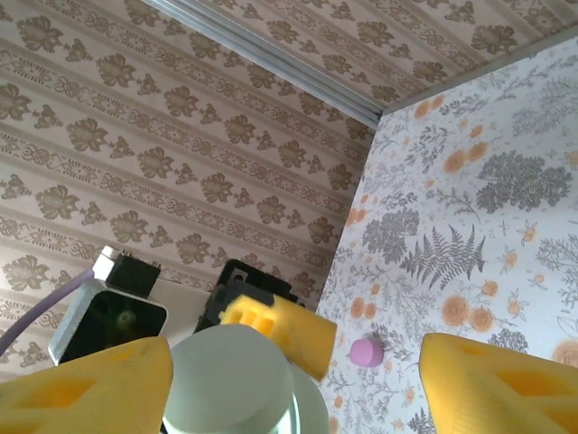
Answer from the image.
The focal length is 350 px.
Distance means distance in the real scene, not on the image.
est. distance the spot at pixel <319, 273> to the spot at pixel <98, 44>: 26.7 inches.
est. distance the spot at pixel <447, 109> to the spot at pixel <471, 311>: 14.4 inches.
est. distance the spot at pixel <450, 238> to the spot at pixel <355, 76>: 17.9 inches.
